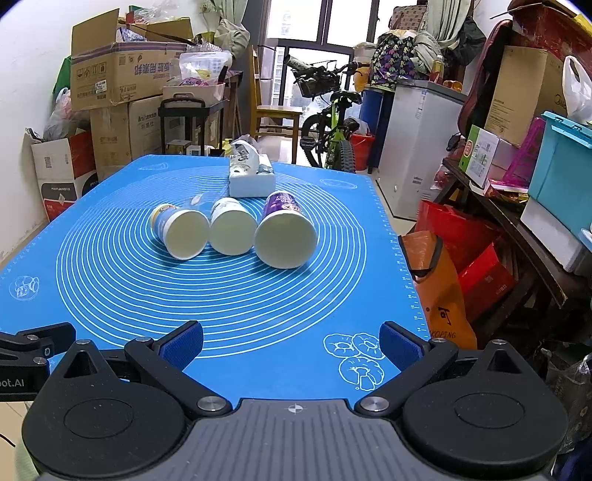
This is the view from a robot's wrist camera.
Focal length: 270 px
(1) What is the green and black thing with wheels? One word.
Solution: Bicycle
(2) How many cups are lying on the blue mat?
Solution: Three
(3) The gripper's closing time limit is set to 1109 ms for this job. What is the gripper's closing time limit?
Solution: 1109 ms
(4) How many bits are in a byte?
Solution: Eight bits
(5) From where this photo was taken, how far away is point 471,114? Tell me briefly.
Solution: The depth is 92.2 centimetres.
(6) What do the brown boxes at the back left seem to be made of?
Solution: Cardboard
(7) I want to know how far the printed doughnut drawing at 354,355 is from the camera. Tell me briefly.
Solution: 27.3 centimetres.
